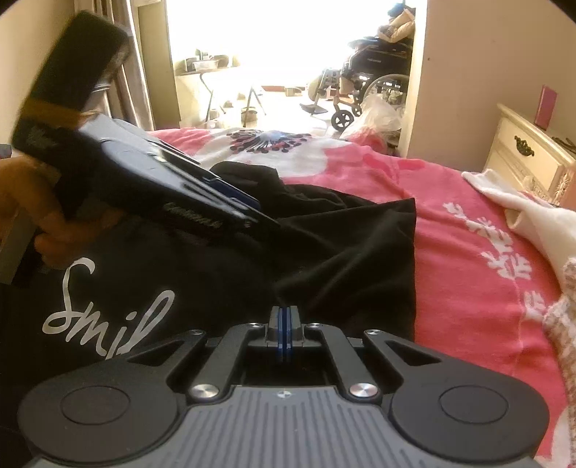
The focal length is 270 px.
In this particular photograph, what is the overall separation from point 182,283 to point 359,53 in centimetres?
160.6

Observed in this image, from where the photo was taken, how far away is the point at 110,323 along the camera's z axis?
0.17 m

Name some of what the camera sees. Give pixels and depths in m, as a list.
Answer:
- black shirt (341,260): 0.197 m

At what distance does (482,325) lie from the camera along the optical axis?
0.538 feet

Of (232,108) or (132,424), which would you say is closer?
(132,424)

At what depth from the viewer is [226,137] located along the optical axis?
393mm

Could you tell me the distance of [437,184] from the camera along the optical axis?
30.8cm

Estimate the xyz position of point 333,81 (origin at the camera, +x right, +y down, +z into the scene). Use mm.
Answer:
(305, -1033, 1600)

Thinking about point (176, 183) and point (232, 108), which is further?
point (232, 108)

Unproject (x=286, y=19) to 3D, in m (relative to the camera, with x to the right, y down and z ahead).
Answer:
(-0.017, -1.990, 1.921)

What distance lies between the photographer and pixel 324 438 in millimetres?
39

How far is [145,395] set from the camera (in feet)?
0.15

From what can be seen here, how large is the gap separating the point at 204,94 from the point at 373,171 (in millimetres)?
1887

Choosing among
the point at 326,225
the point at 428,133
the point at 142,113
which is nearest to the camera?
the point at 326,225

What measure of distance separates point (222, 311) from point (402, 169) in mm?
293

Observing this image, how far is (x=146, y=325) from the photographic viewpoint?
0.17m

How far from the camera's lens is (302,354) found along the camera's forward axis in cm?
8.8

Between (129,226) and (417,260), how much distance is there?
0.28 meters
